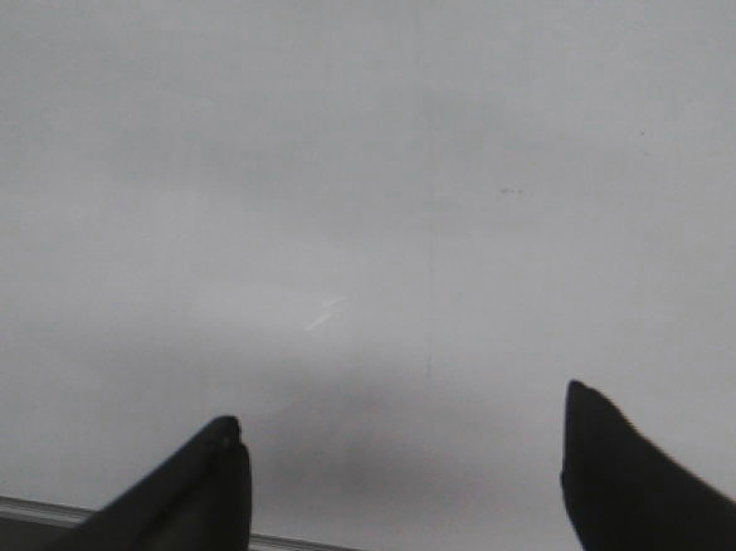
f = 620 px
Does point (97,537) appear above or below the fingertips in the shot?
Below
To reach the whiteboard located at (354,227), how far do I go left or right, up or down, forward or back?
Left by 2cm, then up by 0cm, then forward by 17cm
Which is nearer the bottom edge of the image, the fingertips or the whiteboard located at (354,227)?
The fingertips
